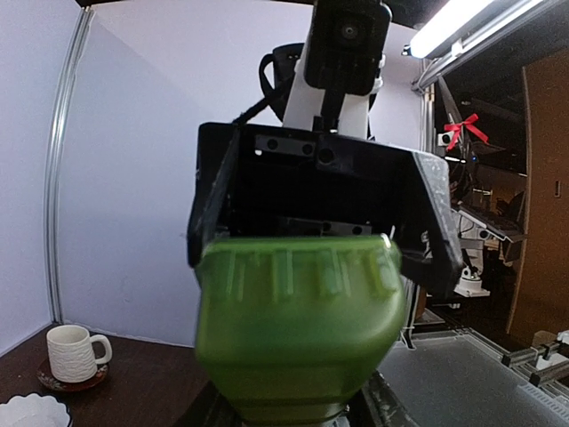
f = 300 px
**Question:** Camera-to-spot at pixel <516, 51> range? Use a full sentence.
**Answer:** In camera coordinates, the spot at pixel <516, 51> has a depth of 2.04 m.

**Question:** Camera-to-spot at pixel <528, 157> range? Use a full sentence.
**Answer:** In camera coordinates, the spot at pixel <528, 157> has a depth of 2.21 m.

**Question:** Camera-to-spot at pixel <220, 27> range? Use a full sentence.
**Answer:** In camera coordinates, the spot at pixel <220, 27> has a depth of 0.68 m.

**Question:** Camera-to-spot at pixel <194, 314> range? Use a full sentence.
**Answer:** In camera coordinates, the spot at pixel <194, 314> has a depth of 0.72 m.

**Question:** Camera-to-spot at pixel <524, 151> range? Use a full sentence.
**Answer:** In camera coordinates, the spot at pixel <524, 151> has a depth of 3.10 m.

